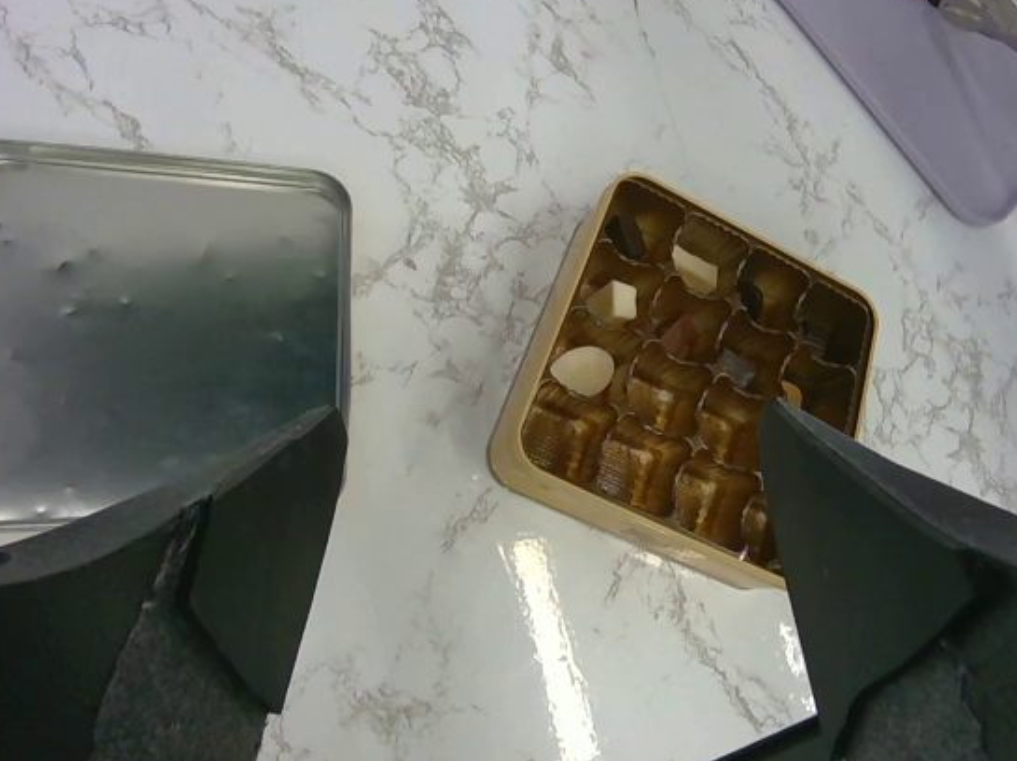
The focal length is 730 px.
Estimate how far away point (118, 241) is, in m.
0.361
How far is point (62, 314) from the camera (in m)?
0.343
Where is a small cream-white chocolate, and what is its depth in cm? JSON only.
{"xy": [612, 303], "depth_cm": 39.3}
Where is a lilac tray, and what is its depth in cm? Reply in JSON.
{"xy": [982, 124], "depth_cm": 60.6}
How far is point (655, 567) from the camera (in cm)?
40.1
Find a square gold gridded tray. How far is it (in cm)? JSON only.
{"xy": [650, 459], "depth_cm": 39.4}
